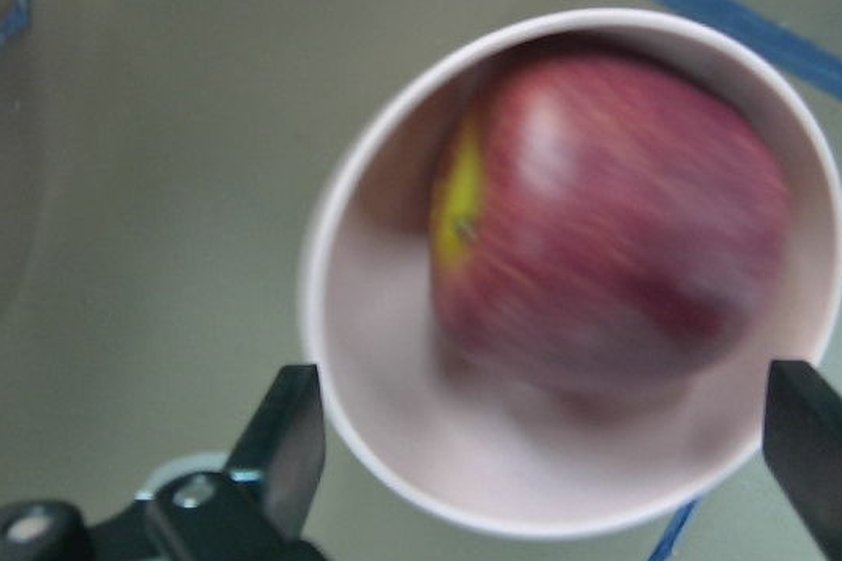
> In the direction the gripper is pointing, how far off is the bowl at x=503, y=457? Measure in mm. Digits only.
19
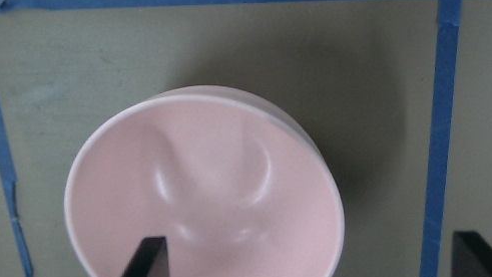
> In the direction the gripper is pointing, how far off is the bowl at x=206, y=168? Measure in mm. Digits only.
82
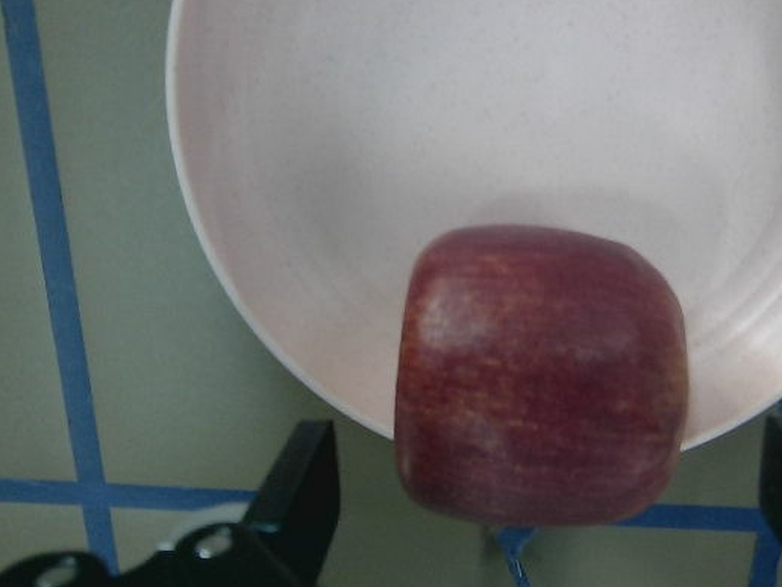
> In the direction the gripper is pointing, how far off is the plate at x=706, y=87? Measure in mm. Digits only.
57
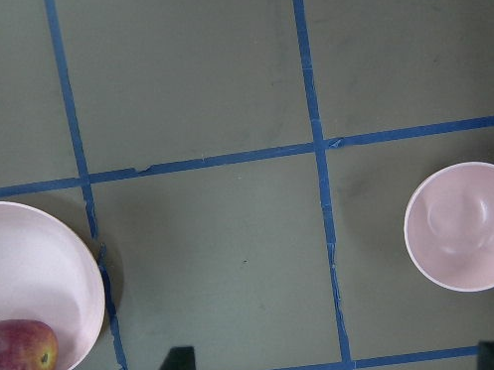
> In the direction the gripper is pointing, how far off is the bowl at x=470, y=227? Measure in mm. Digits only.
299
